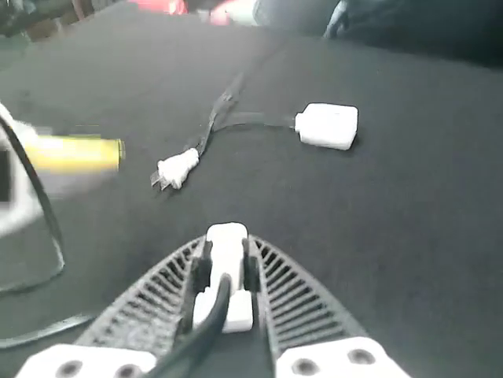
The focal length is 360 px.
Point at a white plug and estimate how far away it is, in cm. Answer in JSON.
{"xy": [325, 125], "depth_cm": 31.4}
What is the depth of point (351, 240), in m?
0.25
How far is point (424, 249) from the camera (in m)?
0.23
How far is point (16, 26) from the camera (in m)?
1.39
